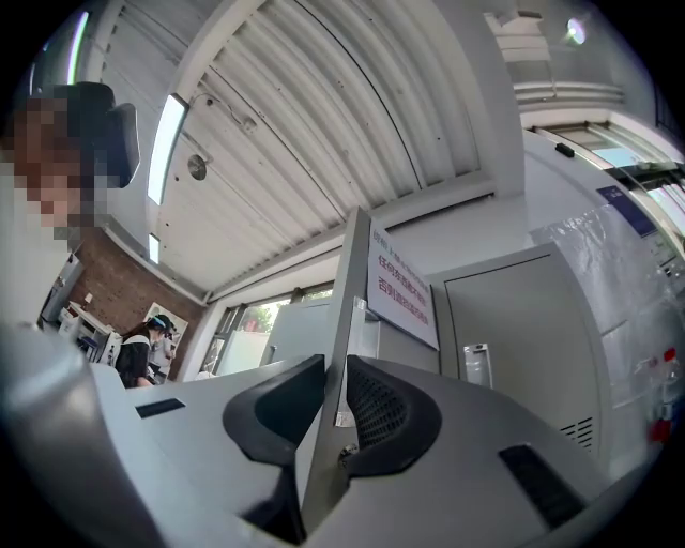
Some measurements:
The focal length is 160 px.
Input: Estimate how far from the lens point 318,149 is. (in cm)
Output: 101.9
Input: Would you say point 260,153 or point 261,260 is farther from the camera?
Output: point 261,260
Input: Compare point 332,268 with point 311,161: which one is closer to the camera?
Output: point 311,161
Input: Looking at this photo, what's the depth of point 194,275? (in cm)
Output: 301.2
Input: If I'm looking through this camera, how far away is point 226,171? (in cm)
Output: 118.3
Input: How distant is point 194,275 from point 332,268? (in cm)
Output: 361.7
